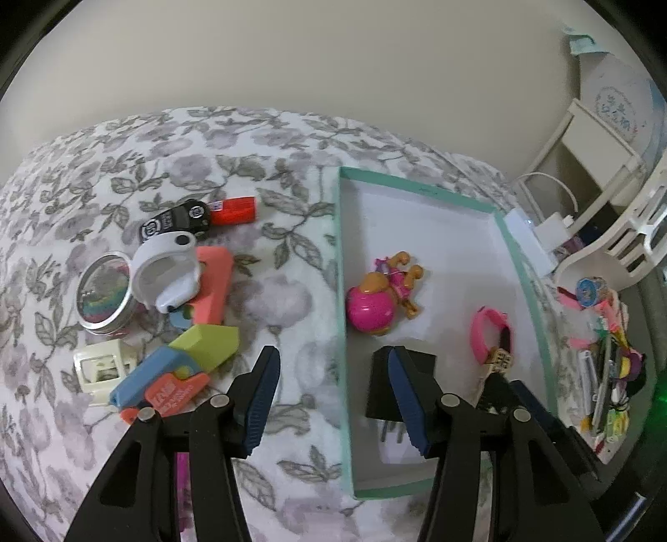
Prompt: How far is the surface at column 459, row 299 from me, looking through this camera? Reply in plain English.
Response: Somewhere near 236 mm.

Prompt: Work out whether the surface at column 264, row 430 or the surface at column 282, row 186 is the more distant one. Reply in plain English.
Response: The surface at column 282, row 186.

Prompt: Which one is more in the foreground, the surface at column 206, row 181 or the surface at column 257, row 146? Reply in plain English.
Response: The nearer one is the surface at column 206, row 181.

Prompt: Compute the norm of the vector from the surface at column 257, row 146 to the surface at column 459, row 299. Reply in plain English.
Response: It's about 304 mm.

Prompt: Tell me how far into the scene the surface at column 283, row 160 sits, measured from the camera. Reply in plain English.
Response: 272 mm from the camera.

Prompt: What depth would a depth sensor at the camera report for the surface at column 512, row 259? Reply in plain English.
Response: I'd say 264 mm.

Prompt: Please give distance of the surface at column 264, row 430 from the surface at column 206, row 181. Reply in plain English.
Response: Around 256 mm, point to point.

